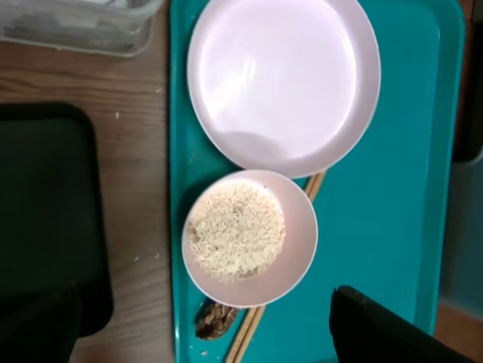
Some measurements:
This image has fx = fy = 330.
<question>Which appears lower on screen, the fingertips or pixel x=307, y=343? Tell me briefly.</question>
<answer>In the photo, pixel x=307, y=343 appears lower than the fingertips.</answer>
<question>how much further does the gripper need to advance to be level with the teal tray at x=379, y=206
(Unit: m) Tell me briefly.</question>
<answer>0.24 m from the fingertips.</answer>
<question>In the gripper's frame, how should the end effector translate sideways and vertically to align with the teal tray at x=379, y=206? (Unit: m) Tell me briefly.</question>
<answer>You'd move 0.19 m right and 0.11 m down.</answer>
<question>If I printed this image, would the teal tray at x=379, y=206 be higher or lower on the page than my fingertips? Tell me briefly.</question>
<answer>In the image, the teal tray at x=379, y=206 appears higher than the fingertips.</answer>
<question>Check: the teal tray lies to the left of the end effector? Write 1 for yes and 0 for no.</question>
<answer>0</answer>
